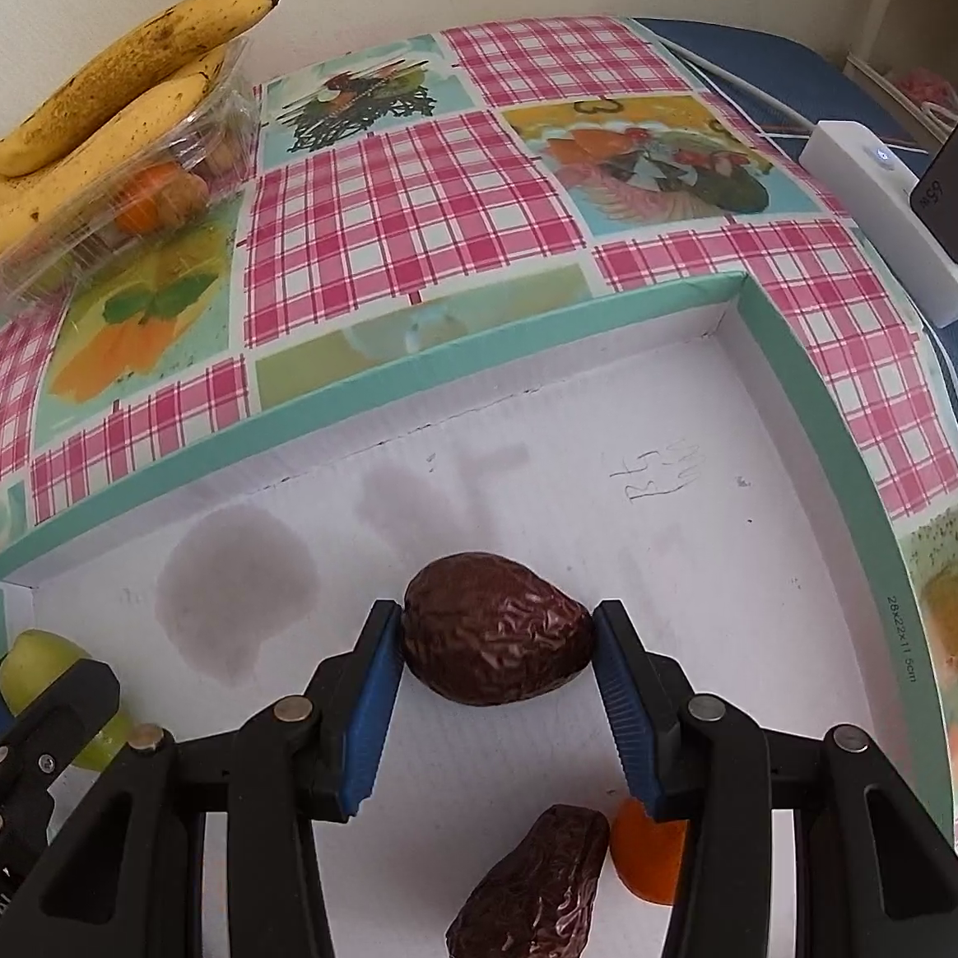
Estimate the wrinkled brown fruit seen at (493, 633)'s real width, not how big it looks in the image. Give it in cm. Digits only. 4.4
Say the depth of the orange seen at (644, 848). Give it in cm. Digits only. 8.9
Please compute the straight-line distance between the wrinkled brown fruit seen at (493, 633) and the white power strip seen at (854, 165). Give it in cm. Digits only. 25.8
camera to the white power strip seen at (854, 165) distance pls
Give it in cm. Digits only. 15.8
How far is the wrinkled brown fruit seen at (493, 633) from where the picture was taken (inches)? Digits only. 4.1
